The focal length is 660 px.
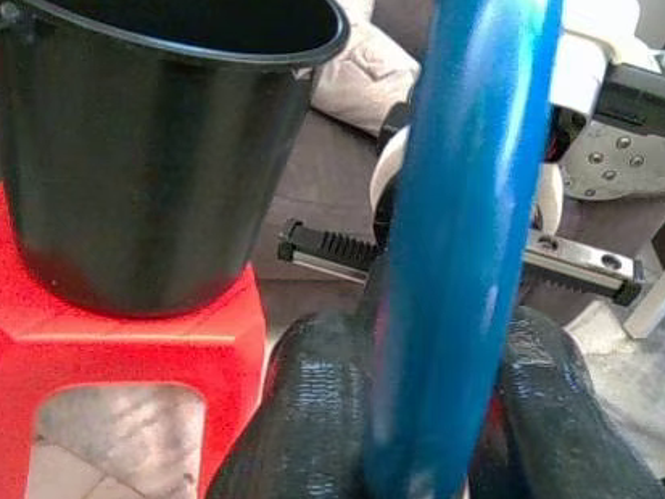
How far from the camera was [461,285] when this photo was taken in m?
0.054

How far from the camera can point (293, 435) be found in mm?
63

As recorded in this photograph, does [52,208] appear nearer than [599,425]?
No

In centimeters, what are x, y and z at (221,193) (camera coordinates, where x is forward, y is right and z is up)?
(57.4, -9.6, 4.7)

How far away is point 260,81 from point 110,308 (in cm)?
25.8

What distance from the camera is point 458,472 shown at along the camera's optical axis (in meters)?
0.056

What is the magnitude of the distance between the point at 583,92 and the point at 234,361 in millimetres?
539

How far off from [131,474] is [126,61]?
65.7 cm

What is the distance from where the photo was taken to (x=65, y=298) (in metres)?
0.604

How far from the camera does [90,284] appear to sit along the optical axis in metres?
0.590

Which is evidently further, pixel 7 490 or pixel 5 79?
pixel 7 490

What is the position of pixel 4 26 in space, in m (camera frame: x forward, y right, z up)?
(0.433, -0.208, 0.141)

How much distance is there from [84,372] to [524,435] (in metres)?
0.600

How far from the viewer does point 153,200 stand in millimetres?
546

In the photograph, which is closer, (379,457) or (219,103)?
(379,457)

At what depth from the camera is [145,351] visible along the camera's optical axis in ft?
2.016

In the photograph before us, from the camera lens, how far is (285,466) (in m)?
0.060
